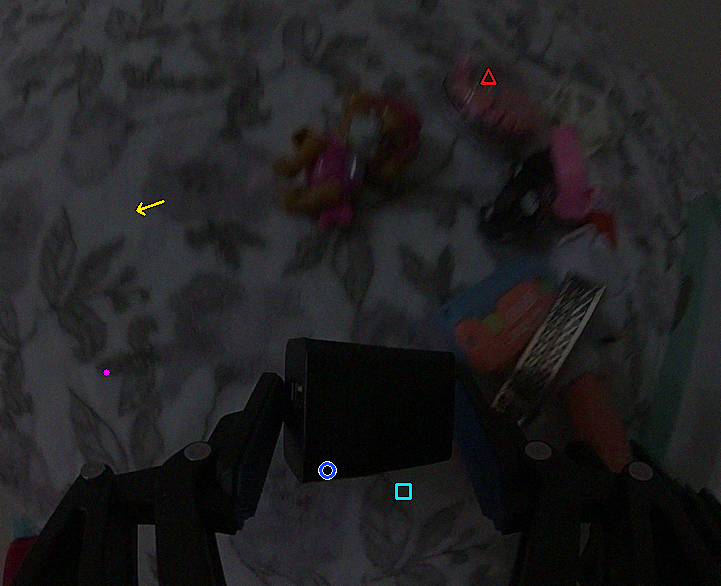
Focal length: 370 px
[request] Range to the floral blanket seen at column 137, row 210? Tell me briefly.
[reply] That's 15.5 centimetres.
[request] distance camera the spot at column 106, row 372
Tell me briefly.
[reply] Estimated at 13.7 centimetres.
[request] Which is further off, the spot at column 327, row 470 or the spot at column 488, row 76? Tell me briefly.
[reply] Probably the spot at column 488, row 76.
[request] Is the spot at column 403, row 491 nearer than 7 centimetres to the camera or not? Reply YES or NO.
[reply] NO.
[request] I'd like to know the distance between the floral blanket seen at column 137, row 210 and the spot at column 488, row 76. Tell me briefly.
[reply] Best guess: 21.1 centimetres.
